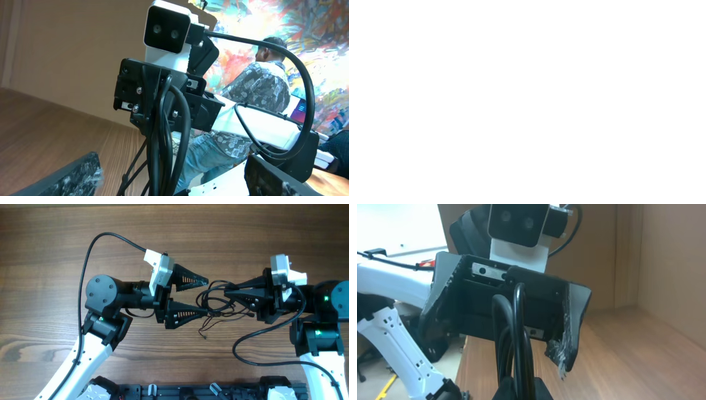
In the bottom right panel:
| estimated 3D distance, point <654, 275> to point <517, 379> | 97cm |
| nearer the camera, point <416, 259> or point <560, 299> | point <560, 299> |
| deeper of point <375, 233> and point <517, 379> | point <375, 233> |
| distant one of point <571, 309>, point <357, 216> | point <357, 216> |
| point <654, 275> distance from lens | 91cm |
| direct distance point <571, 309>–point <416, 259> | 247cm |
